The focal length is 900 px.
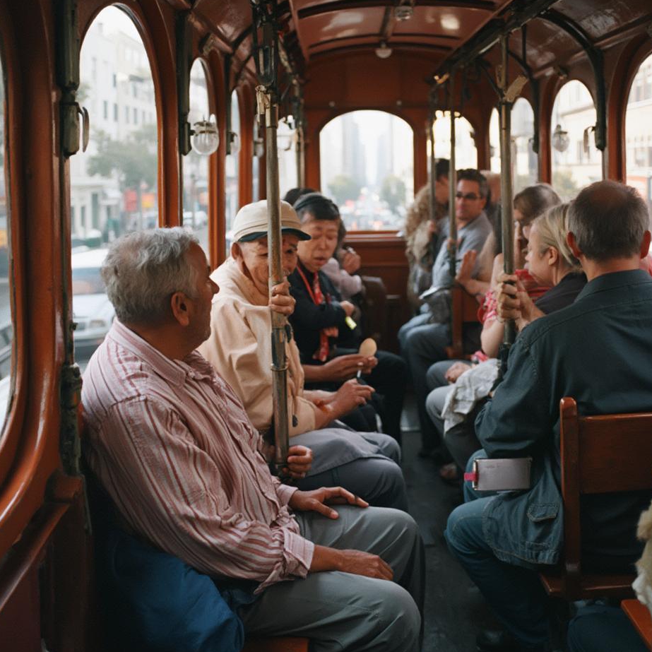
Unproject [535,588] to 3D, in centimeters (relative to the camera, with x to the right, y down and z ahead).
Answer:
(63, 79, 272)

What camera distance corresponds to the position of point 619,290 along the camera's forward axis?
2.35 metres

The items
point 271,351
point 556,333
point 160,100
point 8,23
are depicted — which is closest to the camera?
point 8,23

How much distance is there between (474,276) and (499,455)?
2.98 meters

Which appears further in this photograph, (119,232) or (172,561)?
(119,232)

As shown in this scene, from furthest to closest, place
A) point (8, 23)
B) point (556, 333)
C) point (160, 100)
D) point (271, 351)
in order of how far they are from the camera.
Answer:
point (160, 100), point (271, 351), point (556, 333), point (8, 23)

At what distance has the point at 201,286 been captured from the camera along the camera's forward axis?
2234mm

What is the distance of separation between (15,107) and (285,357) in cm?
115

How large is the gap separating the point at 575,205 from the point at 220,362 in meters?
1.23

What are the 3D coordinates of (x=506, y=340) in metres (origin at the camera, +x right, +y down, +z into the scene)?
(0.64, 0.05, 3.21)

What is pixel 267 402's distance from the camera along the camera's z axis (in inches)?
117

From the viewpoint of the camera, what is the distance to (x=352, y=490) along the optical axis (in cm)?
302

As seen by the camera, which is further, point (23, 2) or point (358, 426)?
point (358, 426)

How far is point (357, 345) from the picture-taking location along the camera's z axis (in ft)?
18.9

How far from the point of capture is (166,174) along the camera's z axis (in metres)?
3.74

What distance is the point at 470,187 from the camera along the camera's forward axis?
5716 millimetres

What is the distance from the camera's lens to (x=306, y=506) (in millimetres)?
2549

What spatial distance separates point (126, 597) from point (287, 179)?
19.2 ft

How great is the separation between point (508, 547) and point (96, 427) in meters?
1.21

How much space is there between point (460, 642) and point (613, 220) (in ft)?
5.32

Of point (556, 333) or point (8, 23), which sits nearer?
point (8, 23)

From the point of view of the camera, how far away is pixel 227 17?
174 inches

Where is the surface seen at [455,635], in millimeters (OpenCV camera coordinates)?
(463, 1108, 3213)
